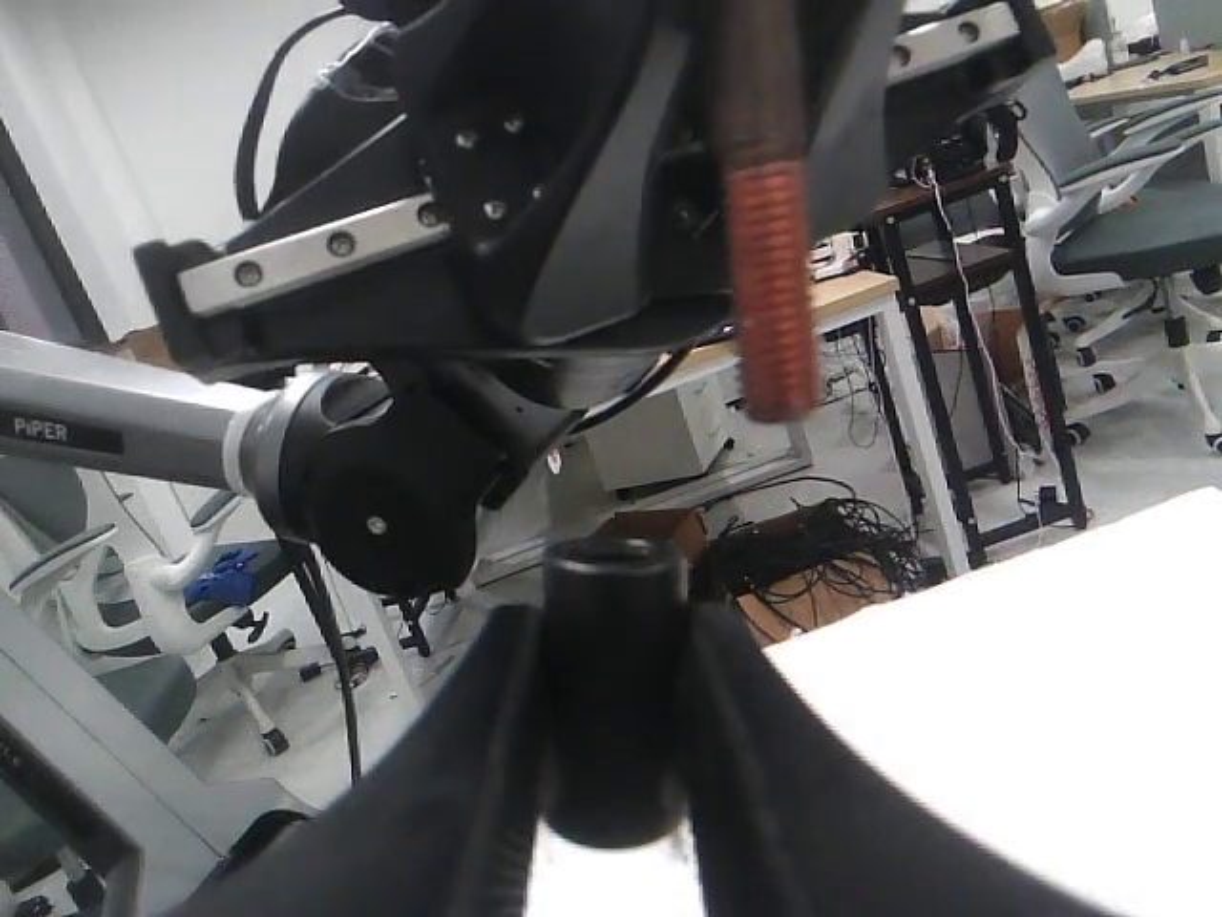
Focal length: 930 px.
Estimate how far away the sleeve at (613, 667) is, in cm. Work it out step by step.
Actual span ≈ 3.5 cm
Opposite edges: (605, 849), (619, 538)
Apparent span = √((619 - 605)² + (849 - 538)²) = 311 px
Depth = focal length × actual span / apparent span = 930 × 3.5 / 311 = 10.5 cm
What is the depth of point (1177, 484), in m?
2.149
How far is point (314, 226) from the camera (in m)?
0.164
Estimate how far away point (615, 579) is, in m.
0.105
